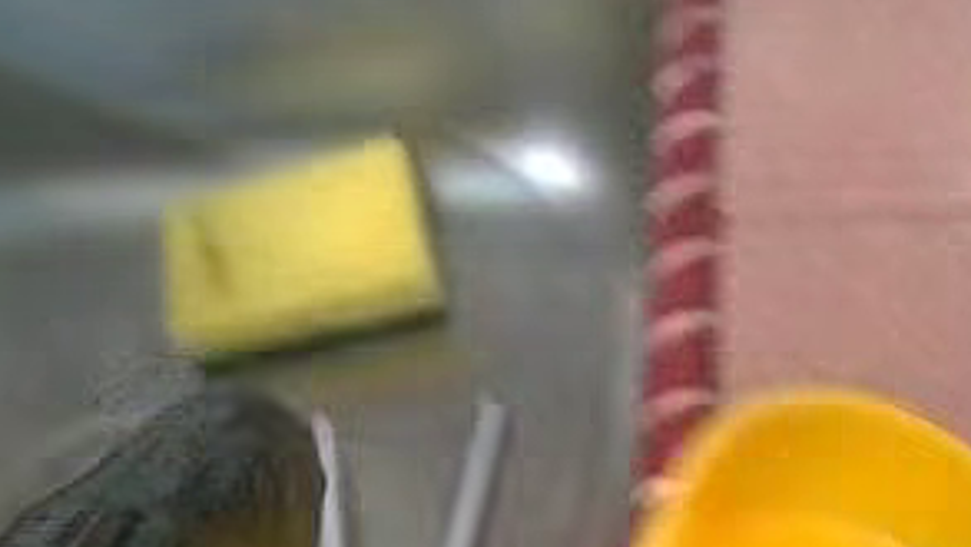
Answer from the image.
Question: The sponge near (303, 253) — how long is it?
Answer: 3.8 inches

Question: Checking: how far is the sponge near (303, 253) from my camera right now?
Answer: 18.6 inches

